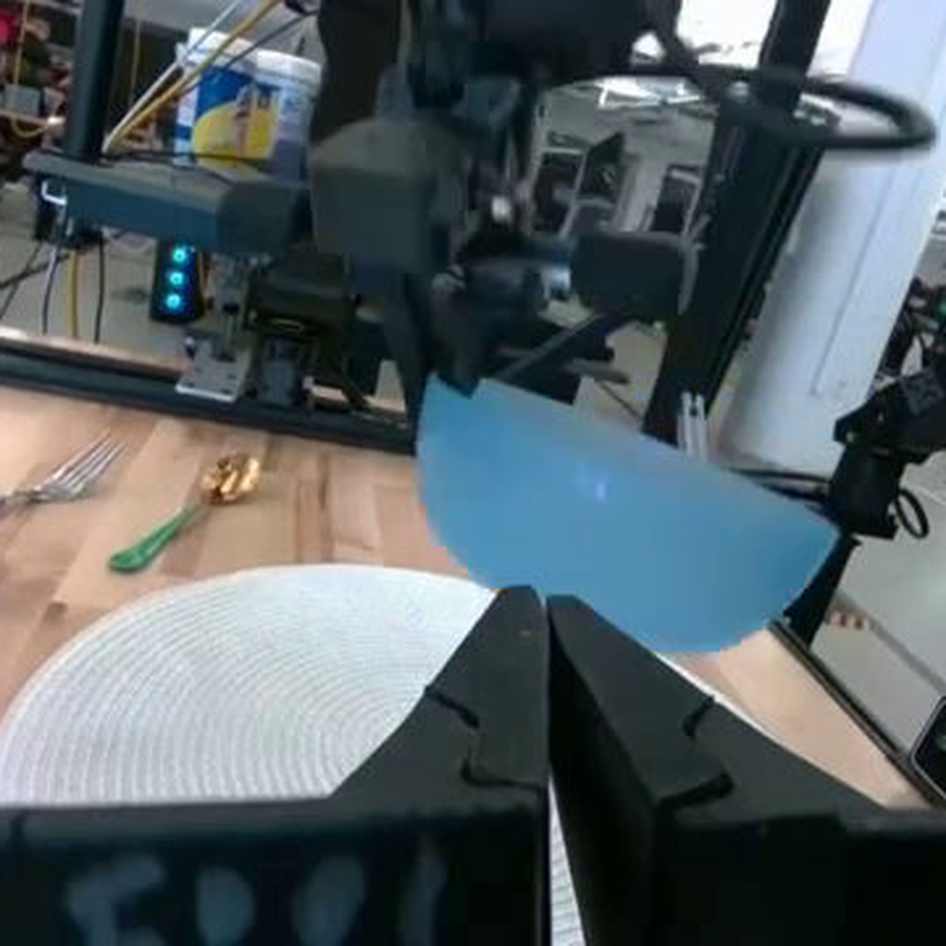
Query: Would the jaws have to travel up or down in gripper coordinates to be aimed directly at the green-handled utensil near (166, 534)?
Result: down
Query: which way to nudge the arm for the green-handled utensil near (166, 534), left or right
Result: left
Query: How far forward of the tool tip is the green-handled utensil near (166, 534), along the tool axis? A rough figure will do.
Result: approx. 0.27 m
